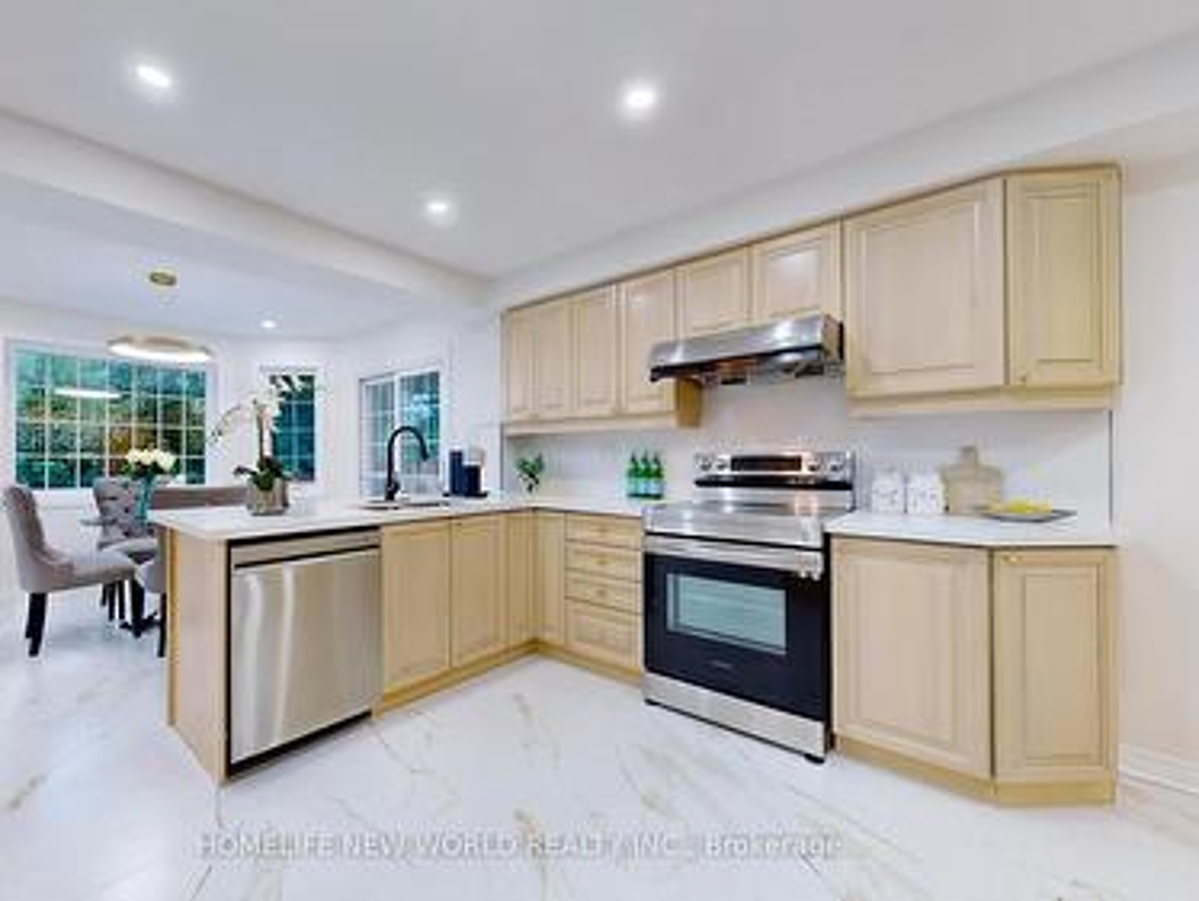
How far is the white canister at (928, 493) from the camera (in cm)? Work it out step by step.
Endpoints: (926, 471), (926, 515)
Physical size ≈ 18.4 cm
Apparent size = 515 - 471 = 44 px
Focal length ≈ 610 px
Depth = focal length * physical size / apparent size = 610 * 18.4 / 44 = 255.1 cm
